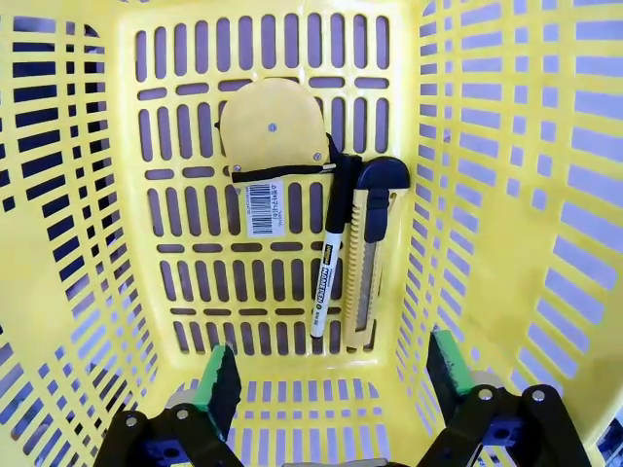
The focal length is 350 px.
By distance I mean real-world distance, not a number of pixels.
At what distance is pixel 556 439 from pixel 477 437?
2.4 centimetres

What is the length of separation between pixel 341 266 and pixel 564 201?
0.549 ft

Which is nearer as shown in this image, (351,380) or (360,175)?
(360,175)

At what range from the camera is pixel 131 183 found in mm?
216

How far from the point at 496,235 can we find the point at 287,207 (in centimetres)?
13.4

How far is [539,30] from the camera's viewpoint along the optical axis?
8.9 cm

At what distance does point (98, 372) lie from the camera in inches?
7.02

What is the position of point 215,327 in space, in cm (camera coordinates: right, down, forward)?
(-7.5, 7.1, 26.5)

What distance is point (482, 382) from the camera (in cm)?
9.9

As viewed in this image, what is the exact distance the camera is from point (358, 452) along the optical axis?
0.211 m

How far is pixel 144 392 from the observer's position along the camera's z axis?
0.757 feet

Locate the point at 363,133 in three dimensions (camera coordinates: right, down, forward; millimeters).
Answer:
(33, -65, 213)

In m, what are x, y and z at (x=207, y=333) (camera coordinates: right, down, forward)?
(-0.082, 0.077, 0.266)

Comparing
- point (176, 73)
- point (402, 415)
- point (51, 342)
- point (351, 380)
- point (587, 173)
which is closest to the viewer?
point (587, 173)

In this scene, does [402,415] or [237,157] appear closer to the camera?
[237,157]

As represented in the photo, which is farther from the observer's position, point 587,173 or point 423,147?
point 423,147

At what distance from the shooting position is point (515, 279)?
4.81 inches

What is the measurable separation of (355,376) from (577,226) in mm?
222

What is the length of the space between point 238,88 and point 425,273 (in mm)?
161

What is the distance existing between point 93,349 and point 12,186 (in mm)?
109

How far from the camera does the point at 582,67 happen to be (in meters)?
0.075

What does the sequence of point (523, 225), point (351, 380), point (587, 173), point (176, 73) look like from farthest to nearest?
point (351, 380) → point (176, 73) → point (523, 225) → point (587, 173)

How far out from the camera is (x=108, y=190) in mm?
195
